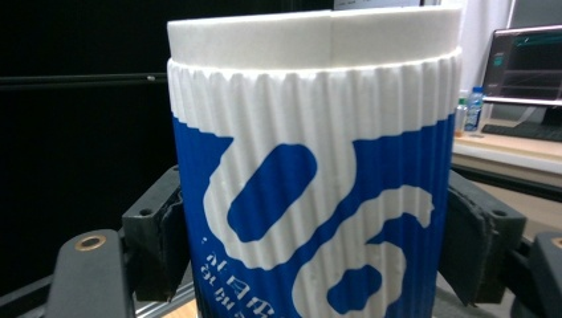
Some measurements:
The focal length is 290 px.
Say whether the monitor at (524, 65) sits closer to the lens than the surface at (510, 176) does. No
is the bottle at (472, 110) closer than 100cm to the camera No
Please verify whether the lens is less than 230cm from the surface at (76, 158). Yes
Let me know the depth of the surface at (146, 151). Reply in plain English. 117.1cm, roughly.
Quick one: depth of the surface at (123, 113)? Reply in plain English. 108.6cm from the camera.
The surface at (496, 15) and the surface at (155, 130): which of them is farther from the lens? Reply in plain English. The surface at (496, 15) is the more distant one.
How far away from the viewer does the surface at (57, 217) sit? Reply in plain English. Roughly 102.0cm from the viewpoint.
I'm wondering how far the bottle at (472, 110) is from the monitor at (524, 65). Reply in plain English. Close to 38.3cm.
